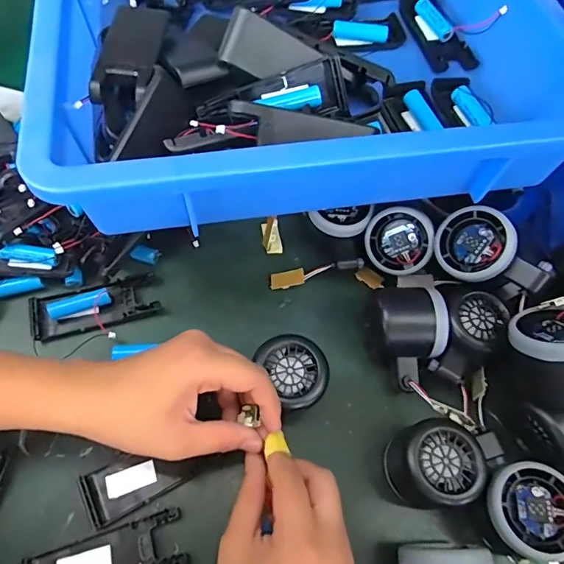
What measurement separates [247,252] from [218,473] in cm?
19.1

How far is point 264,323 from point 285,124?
17.3 cm

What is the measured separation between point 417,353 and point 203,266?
0.200 metres

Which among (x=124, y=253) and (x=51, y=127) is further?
(x=124, y=253)

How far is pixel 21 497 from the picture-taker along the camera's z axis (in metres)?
0.320

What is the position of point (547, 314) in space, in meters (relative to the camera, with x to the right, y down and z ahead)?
(0.196, 0.024, 0.328)

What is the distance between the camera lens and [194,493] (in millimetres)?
326

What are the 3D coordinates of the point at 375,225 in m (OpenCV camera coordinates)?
(0.079, -0.048, 0.378)

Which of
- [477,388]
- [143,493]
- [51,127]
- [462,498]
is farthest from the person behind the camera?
[477,388]

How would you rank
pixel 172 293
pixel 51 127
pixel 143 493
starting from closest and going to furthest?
1. pixel 51 127
2. pixel 143 493
3. pixel 172 293

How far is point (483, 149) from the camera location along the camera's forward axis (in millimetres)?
267

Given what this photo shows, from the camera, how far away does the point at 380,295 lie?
1.186 feet

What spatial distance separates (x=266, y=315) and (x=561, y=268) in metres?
0.246

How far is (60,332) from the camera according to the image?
1.229 ft

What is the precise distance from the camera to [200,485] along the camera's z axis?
32.8 cm

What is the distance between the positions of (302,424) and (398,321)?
4.41 inches

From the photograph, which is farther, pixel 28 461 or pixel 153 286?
pixel 153 286

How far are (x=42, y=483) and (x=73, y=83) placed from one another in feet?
0.933

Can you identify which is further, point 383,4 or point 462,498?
point 383,4

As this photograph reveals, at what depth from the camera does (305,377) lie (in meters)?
0.320

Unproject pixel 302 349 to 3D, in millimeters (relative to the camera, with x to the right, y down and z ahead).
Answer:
(15, 50, 328)

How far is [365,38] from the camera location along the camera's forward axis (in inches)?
15.73

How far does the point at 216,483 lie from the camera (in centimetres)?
32.8
